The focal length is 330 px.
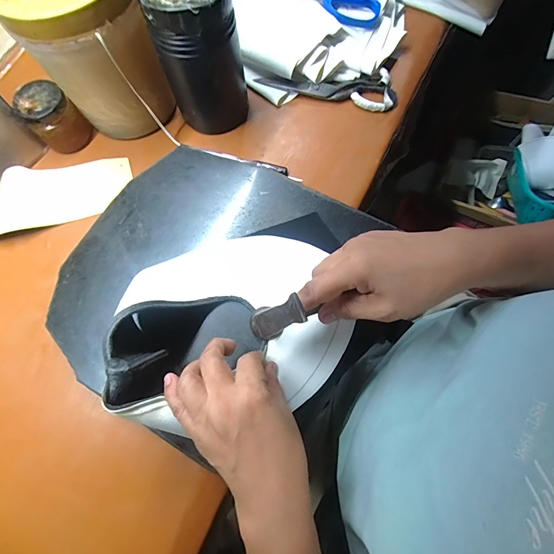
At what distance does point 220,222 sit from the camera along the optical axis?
0.393 m

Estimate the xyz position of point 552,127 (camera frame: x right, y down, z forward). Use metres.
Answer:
(0.599, -0.326, 0.725)

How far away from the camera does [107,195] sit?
0.428m

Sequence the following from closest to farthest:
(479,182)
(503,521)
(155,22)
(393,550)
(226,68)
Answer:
1. (503,521)
2. (393,550)
3. (155,22)
4. (226,68)
5. (479,182)

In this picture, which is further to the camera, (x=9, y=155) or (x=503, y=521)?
(x=9, y=155)

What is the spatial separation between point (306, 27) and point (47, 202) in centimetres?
41.6

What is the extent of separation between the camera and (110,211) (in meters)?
0.401

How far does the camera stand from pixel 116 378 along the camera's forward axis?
269 millimetres

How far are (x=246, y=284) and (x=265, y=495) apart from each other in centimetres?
19.7

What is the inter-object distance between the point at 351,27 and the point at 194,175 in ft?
0.959

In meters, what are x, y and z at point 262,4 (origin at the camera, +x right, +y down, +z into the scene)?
(-0.019, -0.374, 0.457)

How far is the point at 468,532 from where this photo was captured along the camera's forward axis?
196mm

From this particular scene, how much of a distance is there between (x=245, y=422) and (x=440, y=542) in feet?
0.466

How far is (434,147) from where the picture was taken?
101.0cm

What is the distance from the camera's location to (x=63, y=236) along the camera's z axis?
41.6 centimetres

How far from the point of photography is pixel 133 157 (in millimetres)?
446

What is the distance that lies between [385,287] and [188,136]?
34.4cm

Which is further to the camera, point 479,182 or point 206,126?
point 479,182

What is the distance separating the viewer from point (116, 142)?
45.2 centimetres

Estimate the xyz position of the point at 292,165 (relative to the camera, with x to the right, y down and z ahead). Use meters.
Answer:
(0.020, -0.146, 0.435)

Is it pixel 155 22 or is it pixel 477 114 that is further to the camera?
pixel 477 114

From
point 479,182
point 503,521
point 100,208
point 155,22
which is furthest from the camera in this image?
point 479,182

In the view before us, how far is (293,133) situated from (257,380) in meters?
0.328
